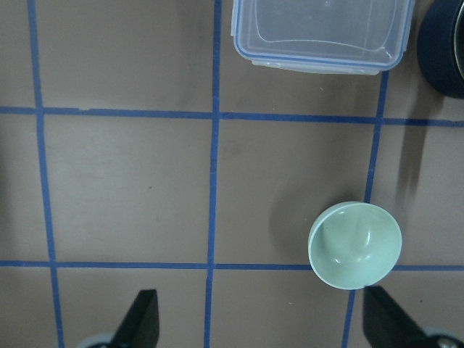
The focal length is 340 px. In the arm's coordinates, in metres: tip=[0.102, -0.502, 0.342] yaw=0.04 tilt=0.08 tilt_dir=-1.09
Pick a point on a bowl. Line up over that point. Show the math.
Bowl: at (355, 237)
Spot straight below the gripper: (233, 170)
Offset right in the image ≈ 0.189 m
Offset up in the image ≈ -0.114 m
Image right, in the arm's axes = (cos(yaw), sin(yaw)) = (cos(0.04), sin(0.04)) = (0.999, 0.040)
Image up, in the arm's axes = (-sin(yaw), cos(yaw)) = (-0.040, 0.999)
Move = offset right · image right + offset up · image up = 0.189 · (0.999, 0.040) + (-0.114) · (-0.040, 0.999) = (0.193, -0.106) m
New position = tip + move = (0.102, -0.502) + (0.193, -0.106) = (0.295, -0.608) m
Distance to move = √(0.193² + (-0.106)²) = 0.220 m
Lined up before the move (within 0.02 m)? 0.220 ≥ 0.02, so no
